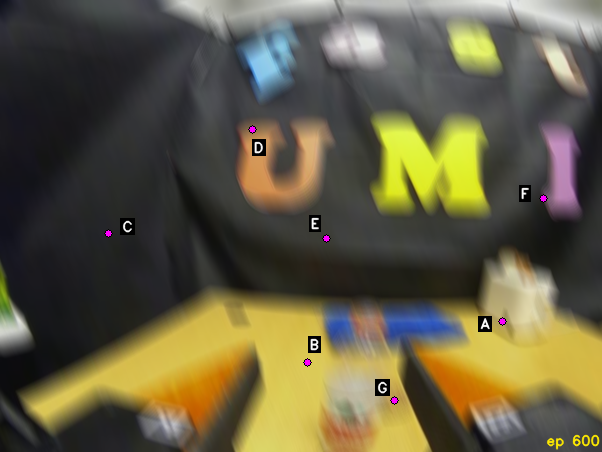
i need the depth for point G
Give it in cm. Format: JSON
{"value_cm": 30.6}
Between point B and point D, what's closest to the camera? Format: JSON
{"value": "point B"}
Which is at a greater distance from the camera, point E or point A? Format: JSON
{"value": "point E"}
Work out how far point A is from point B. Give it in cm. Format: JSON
{"value_cm": 49.1}
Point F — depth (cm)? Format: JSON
{"value_cm": 60.7}
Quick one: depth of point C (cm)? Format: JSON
{"value_cm": 68.4}
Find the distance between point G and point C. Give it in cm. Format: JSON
{"value_cm": 83.0}
